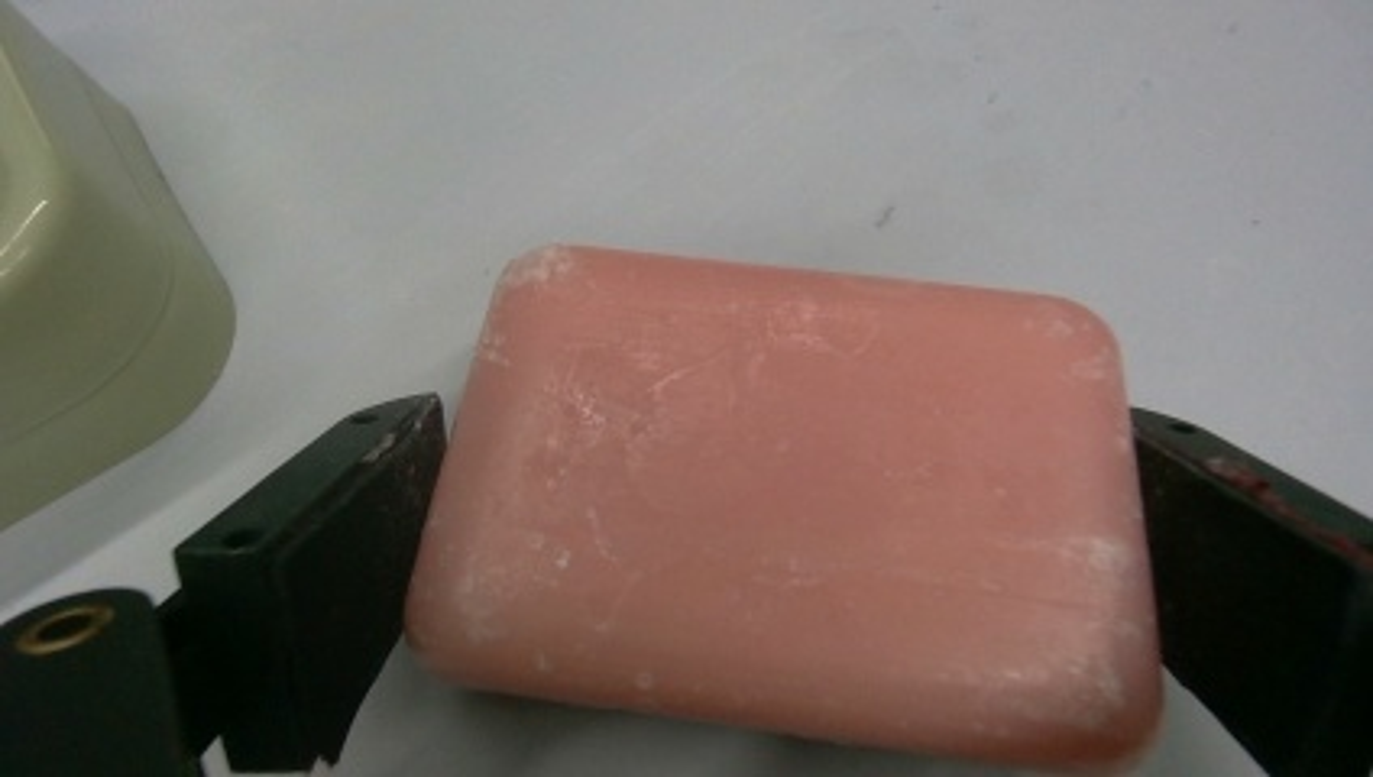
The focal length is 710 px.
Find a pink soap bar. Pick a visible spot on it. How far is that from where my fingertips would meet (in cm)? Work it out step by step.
Where the fingertips would meet: at (746, 435), depth ≈ 11.4 cm
Pink soap bar: at (794, 519), depth ≈ 6.6 cm
Ahead = object depth − fingertip depth = 6.6 − 11.4 = -4.8 cm
Right of the fingertips ≈ 0.1 cm
Down from the fingertips ≈ 0.5 cm
Straight-line distance = √(ahead² + right² + down²) = √((-4.8)² + 0.1² + 0.5²) = 4.8 cm
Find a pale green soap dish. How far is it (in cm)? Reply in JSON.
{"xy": [82, 305], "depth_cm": 8.9}
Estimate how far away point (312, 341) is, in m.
0.113
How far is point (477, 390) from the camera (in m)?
0.073
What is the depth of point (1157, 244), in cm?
12.0
